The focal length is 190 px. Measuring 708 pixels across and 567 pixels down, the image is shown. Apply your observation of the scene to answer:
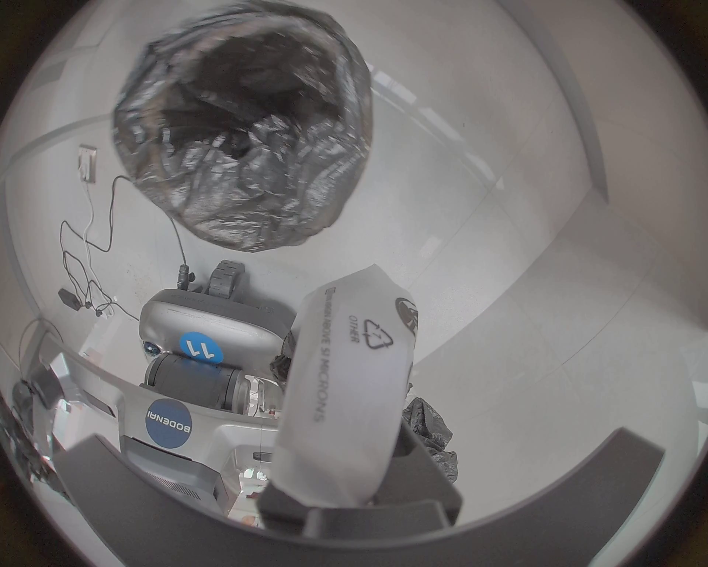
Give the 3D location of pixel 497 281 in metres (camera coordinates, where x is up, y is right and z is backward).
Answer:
(0.010, 0.596, -0.670)

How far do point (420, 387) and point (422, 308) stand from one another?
0.563 metres

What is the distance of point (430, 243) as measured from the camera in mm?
526

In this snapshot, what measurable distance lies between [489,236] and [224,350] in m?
0.785

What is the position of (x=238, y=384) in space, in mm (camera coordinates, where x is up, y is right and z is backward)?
(-205, -235, -326)

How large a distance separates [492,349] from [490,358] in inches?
1.51

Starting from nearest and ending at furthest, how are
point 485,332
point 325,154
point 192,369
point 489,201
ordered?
point 325,154 → point 192,369 → point 489,201 → point 485,332

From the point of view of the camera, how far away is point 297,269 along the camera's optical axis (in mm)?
537

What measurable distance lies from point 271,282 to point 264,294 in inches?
2.32

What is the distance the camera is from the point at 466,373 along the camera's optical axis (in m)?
0.773

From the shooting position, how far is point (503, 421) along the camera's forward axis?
0.553 metres

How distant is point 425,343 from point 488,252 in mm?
531

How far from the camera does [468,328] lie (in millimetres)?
829

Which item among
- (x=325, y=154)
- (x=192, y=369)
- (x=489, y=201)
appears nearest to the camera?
(x=325, y=154)

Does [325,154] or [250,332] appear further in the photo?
[250,332]

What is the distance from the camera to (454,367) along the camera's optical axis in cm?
83.4

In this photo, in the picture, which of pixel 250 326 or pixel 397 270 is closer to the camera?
pixel 250 326

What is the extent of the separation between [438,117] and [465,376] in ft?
3.224

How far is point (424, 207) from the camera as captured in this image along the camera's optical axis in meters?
0.453

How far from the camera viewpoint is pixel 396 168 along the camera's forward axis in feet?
1.263

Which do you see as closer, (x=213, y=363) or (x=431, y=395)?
(x=213, y=363)

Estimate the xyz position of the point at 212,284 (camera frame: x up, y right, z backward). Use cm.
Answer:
(-0.1, -32.9, -38.7)

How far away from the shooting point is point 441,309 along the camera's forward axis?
28.75 inches
